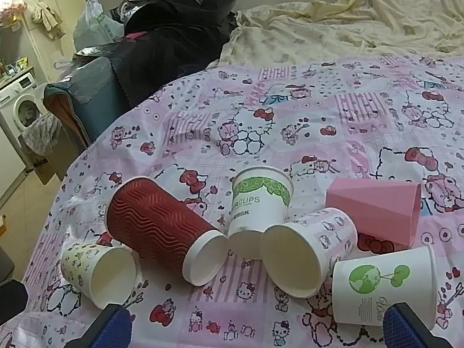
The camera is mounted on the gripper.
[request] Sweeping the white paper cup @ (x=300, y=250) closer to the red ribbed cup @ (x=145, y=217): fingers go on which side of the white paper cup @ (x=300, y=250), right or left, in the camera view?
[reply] right
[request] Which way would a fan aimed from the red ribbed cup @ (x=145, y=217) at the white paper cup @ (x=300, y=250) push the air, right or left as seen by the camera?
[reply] right
